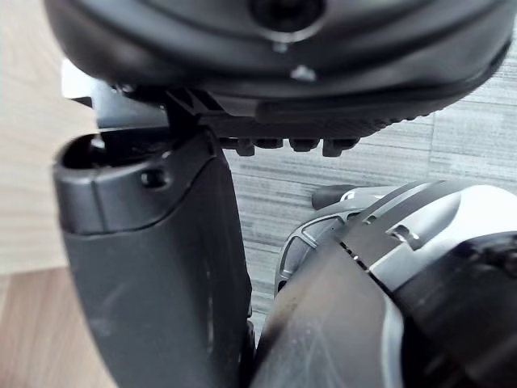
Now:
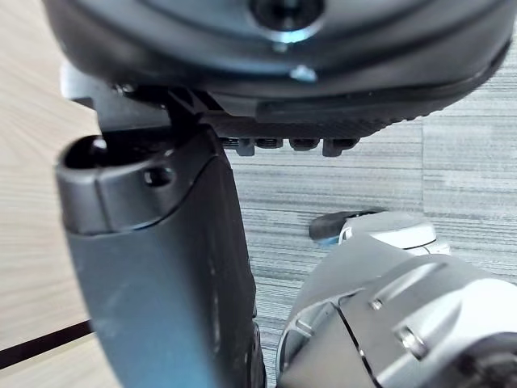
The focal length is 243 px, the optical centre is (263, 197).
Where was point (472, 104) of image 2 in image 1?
[485, 91]
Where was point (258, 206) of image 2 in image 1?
[262, 174]
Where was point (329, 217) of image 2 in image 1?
[333, 187]
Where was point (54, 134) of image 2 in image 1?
hidden
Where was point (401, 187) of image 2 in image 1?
[407, 166]
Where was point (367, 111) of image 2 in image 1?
on the gripper
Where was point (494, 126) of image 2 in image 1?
[505, 114]
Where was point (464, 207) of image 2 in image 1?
hidden
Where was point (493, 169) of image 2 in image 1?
[499, 156]
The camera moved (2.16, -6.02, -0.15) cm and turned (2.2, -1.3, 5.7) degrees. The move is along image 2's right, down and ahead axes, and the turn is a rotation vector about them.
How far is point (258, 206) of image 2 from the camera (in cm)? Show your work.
Match in image 1: (262, 174)
Lens distortion: small
With the camera's turn undone = (262, 174) rotated by (-2.2, 1.3, -5.7) degrees = (266, 183)
Disparity in y = 183 − 206 = -23 px
Pixels from centre = 183 − 197 = -14 px
Depth = (focal length × move down − pixels from centre × move ahead) ÷ disparity = (243 × (-6.02) − (-14) × (-0.15)) ÷ (-23) = (-1462.86 − 2.1) ÷ (-23) = -1464.96 ÷ (-23) = 63.7 cm
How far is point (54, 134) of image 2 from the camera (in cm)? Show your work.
Match in image 1: hidden, so can't triangulate
Depth by eye ≈ 34.9 cm
